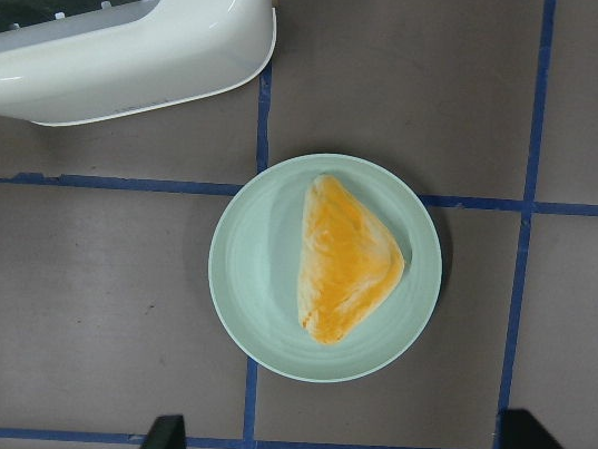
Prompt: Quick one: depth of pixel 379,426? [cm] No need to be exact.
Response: About 48 centimeters.

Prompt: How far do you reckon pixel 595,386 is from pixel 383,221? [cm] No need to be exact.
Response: Best guess: 26 centimeters.

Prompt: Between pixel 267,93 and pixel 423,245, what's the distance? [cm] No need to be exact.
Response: I get 19 centimeters.

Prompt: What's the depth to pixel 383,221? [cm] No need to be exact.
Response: Maybe 45 centimeters.

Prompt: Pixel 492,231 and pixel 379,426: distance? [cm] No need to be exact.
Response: 21 centimeters

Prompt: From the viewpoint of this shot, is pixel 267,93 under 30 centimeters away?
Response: No.

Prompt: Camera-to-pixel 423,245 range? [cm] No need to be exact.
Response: Roughly 45 centimeters from the viewpoint.

